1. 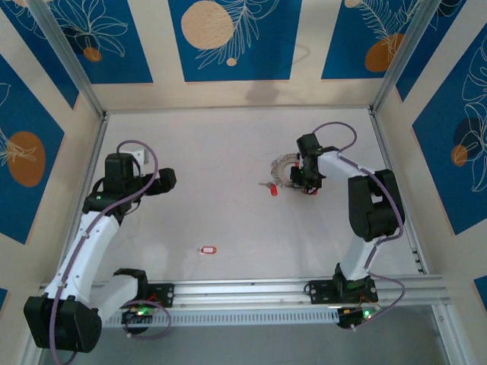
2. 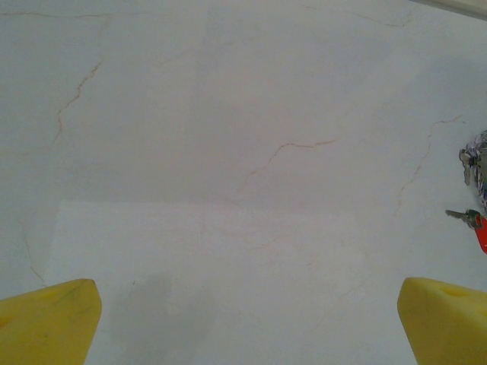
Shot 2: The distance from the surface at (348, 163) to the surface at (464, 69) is 30 cm.
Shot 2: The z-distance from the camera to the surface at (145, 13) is 34 cm.
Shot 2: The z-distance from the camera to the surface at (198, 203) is 28 cm.
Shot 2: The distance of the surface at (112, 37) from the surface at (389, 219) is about 36 cm.
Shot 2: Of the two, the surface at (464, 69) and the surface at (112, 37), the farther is the surface at (464, 69).
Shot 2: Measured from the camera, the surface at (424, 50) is 46 cm away.
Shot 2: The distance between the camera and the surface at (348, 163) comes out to 35 cm.
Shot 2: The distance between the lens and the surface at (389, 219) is 34 cm.
